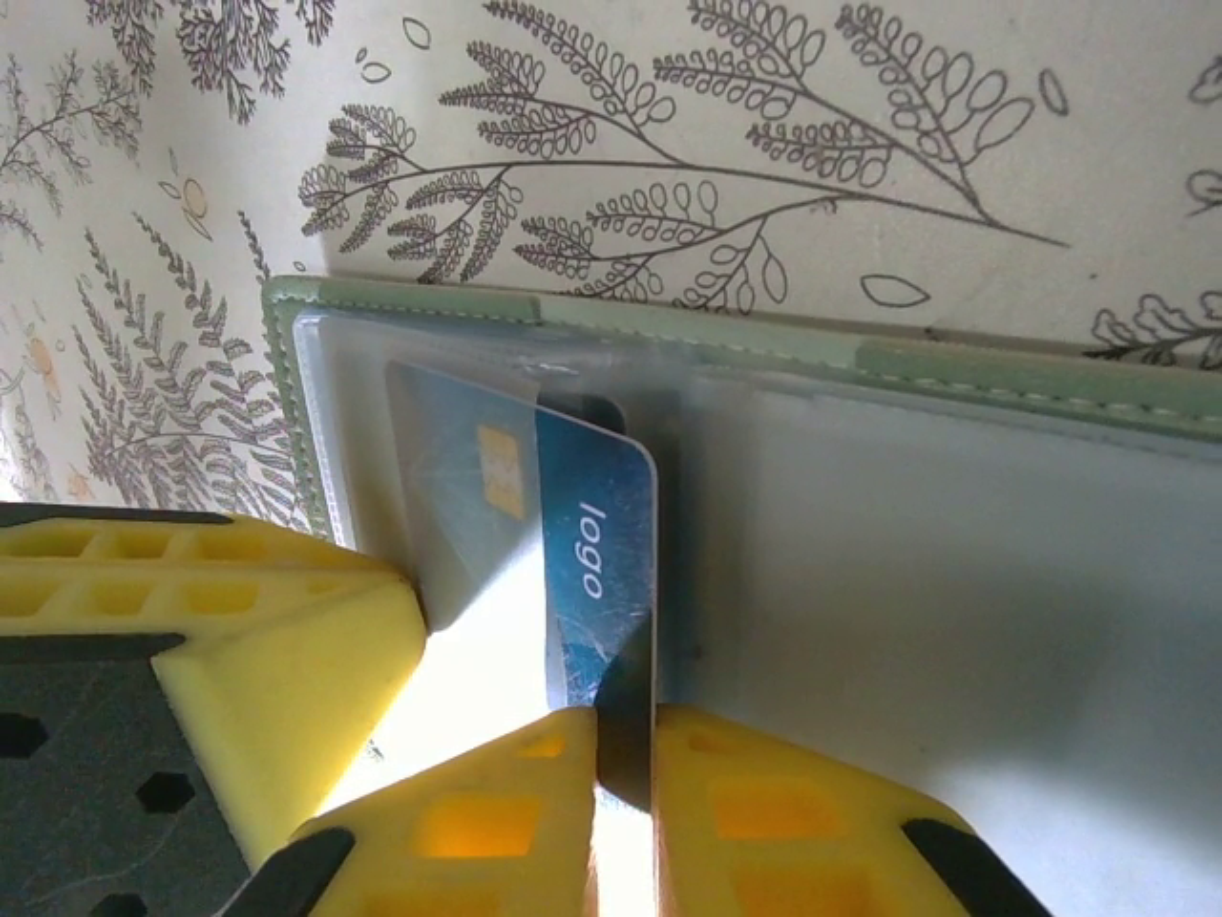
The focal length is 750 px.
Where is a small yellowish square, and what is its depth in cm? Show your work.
Location: (499, 447)
Opposite edges: (497, 431), (506, 512)
Size in the image = √((506 − 497)² + (512 − 431)²) = 81 px
Physical size ≈ 1.1 cm
Depth = focal length × physical size ÷ size in the image = 750 × 1.1 ÷ 81 = 10.2 cm
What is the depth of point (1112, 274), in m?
0.06
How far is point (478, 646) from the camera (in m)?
0.12
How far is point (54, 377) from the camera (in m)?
0.22
